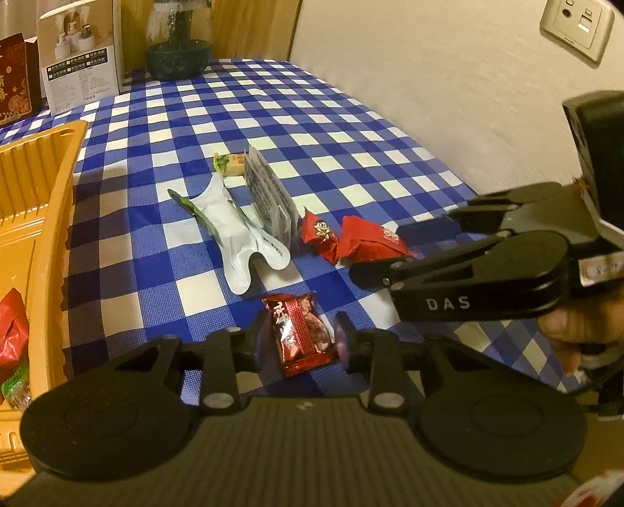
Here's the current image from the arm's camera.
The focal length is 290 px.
Is the dark red packet at <300, 335> nearer than 0.31 m to the camera or not?
Options: No | Yes
Yes
Point <222, 386> and the silver pouch at <242, 238>: which one is nearer to the camera?
Options: point <222, 386> | the silver pouch at <242, 238>
point <222, 386>
What is the distance between the camera and point <511, 385>?
Options: 0.054 m | 0.085 m | 0.135 m | 0.034 m
0.054 m
Compared with point <111, 281>, is point <134, 208> farther from the camera?
Options: Yes | No
Yes
From this vantage point, how far off is point <279, 347>?
Options: 0.393 m | 0.153 m | 0.245 m | 0.629 m
0.153 m
Taking depth into account, what's the distance between point <511, 385> and the silver pouch at <242, 238>?
Options: 0.365 m | 0.108 m | 0.162 m | 0.243 m
0.162 m
